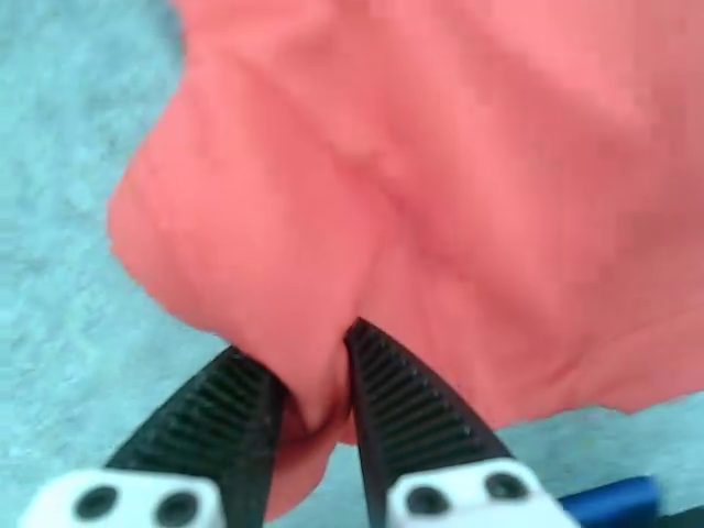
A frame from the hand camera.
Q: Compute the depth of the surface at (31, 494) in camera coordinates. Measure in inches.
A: 7.7
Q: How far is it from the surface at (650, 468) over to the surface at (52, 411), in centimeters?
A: 24.9
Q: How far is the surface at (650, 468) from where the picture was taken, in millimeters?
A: 224
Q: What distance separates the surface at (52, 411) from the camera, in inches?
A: 7.1
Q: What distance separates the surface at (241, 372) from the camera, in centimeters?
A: 10.6
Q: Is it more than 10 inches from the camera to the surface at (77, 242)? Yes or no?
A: No.
